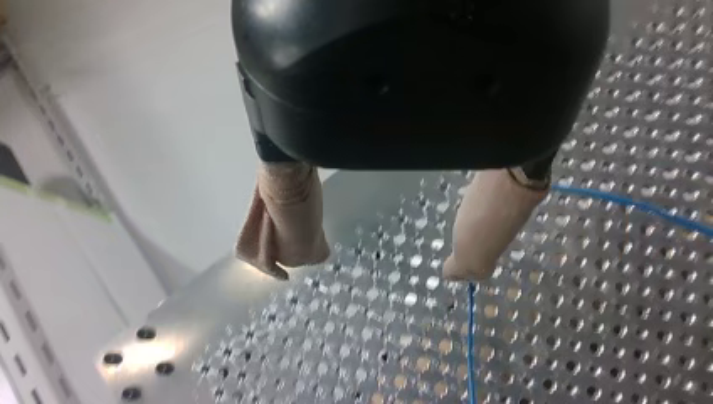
Would you say point 402,386 is behind point 158,125, depth-wise, from the camera's view? -> No
Which is closest to the camera between point 135,145 and point 359,234? -> Point 359,234
What's the distance to point 126,140 from the camera position? -> 1186 millimeters
How far does point 135,130 lie from the point of view of this shot? -> 1191 millimeters
Can you tell how far point 207,41 is from the camera? -> 1223 millimeters
Distance from point 402,386 to point 135,130? -> 1052 millimeters
